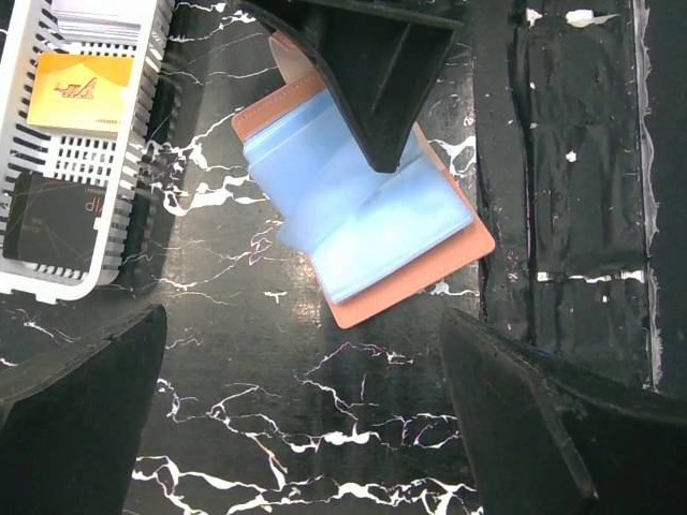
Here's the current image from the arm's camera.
How far is the spot at pixel 210,101 to the spot at pixel 171,67? Give it in mm. Reply in plain English.
=> Best guess: 43 mm.
what depth is the spot at pixel 230,485 at
Give it in mm. Reply in plain English.
=> It's 304 mm away.
Report the depth value at the spot at pixel 210,101. Give it in mm. Reply in plain English.
=> The depth is 329 mm.
Tell me the distance from the viewpoint to the spot at pixel 656,276. Give it in mm. Reply in plain English.
=> About 287 mm.
please estimate depth for the spot at pixel 171,67
Give it in mm. Reply in plain English.
=> 334 mm or so.
Work out whether the spot at pixel 576,132 or the spot at pixel 543,487 is the more distant one. Reply in plain English.
=> That would be the spot at pixel 576,132.
Give me the direct distance from the spot at pixel 667,76 to the spot at pixel 543,487. Give it in mm. Reply in plain English.
=> That's roughly 305 mm.
